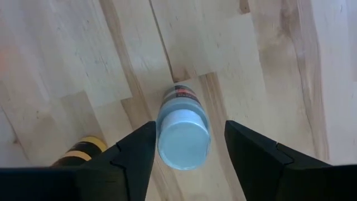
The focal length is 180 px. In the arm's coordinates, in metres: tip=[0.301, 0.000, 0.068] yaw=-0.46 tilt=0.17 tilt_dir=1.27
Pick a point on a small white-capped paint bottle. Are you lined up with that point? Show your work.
Small white-capped paint bottle: pixel (183, 132)
Spot straight below the gripper: (195, 129)
Gap right in the image ~ -0.008 m
Gap up in the image ~ 0.006 m
Image right, in the arm's axes = (cos(yaw), sin(yaw)) = (cos(-0.46), sin(-0.46)) = (0.896, -0.444)
Image up, in the arm's axes = (-sin(yaw), cos(yaw)) = (0.444, 0.896)
Move = gap right * image right + gap up * image up = -0.008 * (0.896, -0.444) + 0.006 * (0.444, 0.896) = (-0.005, 0.009) m
Target = tip + move = (0.301, 0.000) + (-0.005, 0.009) = (0.296, 0.009) m
Distance to move = sqrt((-0.005)**2 + 0.009**2) = 0.010 m
Lined up (within 0.02 m)? 0.010 < 0.02, so yes
